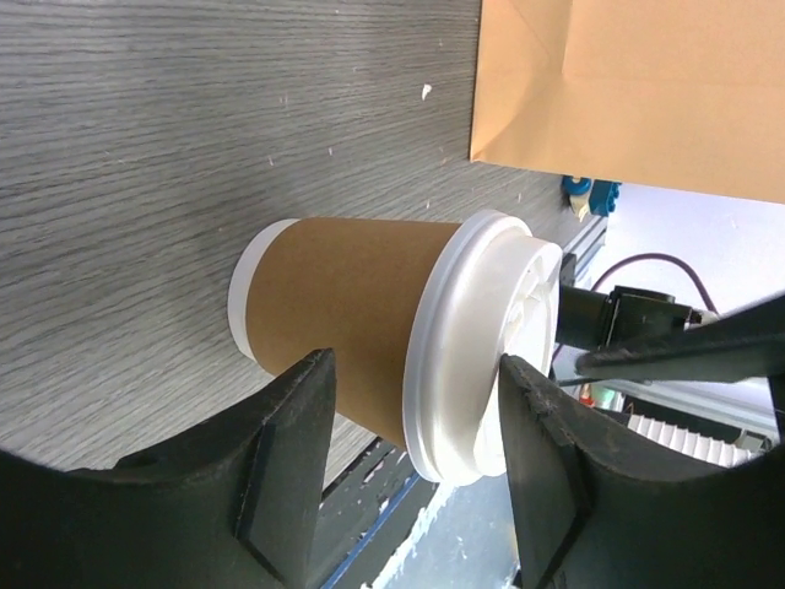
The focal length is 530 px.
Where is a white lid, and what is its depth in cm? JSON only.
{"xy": [486, 312], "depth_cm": 14.1}
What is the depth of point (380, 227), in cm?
18.2
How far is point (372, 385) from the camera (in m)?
0.16
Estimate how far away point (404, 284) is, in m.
0.15
